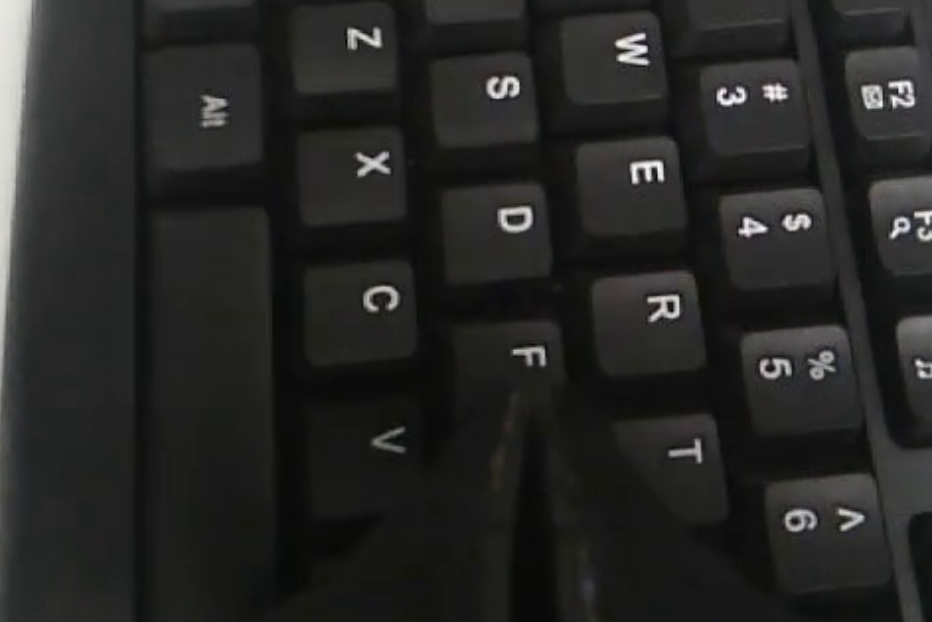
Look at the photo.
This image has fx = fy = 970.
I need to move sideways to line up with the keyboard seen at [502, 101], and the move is 0.3 cm to the left.
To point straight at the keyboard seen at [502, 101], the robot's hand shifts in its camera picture up.
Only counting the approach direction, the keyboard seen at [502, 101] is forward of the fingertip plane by 3.4 cm.
